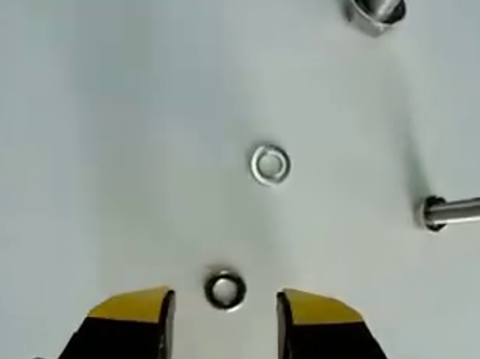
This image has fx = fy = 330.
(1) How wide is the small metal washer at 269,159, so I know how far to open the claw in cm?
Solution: 1.9 cm
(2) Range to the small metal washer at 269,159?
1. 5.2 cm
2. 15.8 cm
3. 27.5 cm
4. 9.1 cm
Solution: 2
